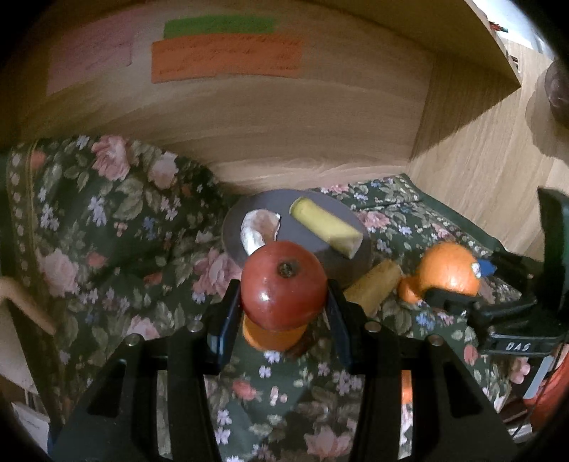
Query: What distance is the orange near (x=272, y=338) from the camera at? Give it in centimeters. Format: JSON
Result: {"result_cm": 14.9}
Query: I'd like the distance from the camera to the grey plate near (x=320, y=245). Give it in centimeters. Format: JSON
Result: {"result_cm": 27.9}
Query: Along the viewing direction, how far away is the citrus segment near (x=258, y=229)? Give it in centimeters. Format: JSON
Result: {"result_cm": 25.6}
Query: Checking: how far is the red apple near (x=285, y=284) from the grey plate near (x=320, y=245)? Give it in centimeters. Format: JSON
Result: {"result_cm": 19.0}
